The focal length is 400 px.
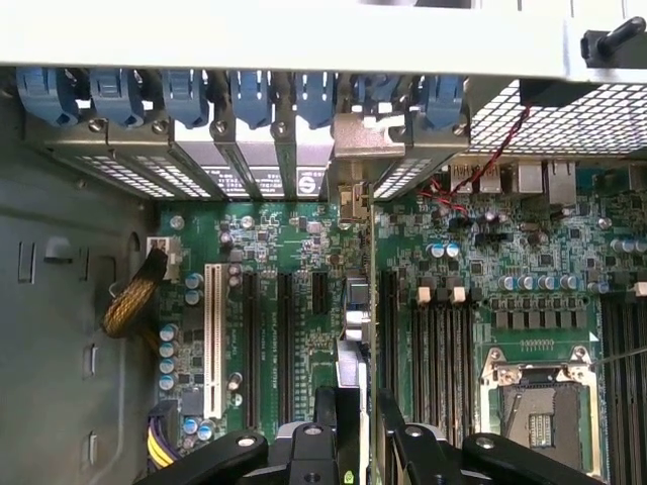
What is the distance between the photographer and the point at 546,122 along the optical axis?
169 mm

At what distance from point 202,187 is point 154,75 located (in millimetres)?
83

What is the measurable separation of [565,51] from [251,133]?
92mm

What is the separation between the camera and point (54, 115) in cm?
12.0

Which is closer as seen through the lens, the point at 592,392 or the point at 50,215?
the point at 50,215

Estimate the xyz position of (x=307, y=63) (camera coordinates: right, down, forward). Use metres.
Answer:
(-0.003, -0.043, 0.092)

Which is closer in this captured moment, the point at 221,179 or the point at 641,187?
the point at 221,179

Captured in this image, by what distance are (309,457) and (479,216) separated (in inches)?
7.76

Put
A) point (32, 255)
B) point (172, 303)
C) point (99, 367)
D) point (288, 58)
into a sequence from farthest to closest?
point (172, 303), point (99, 367), point (32, 255), point (288, 58)

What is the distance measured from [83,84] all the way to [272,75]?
0.194 feet

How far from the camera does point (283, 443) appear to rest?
0.347 ft

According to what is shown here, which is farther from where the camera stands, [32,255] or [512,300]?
[512,300]

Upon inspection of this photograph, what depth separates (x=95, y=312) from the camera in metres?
0.18

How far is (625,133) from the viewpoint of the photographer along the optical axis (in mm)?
185

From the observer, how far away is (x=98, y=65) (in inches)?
3.54

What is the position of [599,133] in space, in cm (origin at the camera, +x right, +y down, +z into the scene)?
(12.9, -5.3, 18.3)

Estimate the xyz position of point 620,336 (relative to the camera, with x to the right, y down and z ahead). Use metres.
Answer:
(0.188, 0.057, 0.249)

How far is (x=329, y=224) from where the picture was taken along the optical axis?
0.24 meters

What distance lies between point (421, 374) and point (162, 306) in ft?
0.52

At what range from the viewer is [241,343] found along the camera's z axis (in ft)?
0.77

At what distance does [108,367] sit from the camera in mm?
189

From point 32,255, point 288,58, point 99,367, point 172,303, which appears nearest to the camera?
point 288,58

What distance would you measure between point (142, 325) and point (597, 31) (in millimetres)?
229
